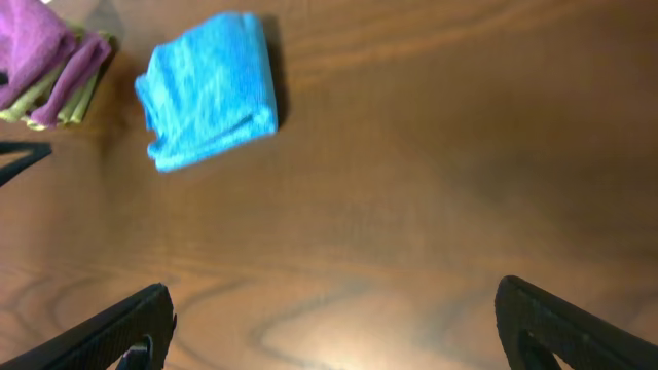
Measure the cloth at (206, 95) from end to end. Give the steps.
Physical size ≈ 12.3 cm
Opposite edges: (185, 32), (224, 149)
Size in pixels = √((224 − 185)² + (149 − 32)²) = 123 px
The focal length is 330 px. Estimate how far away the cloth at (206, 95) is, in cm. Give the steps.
Depth = focal length × physical size / size in pixels = 330 × 12.3 / 123 = 33.0 cm
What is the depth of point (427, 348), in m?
0.213
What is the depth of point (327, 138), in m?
0.289
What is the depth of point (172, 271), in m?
0.328
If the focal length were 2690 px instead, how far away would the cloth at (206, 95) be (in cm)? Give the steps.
Depth = focal length × physical size / size in pixels = 2690 × 12.3 / 123 = 269.0 cm
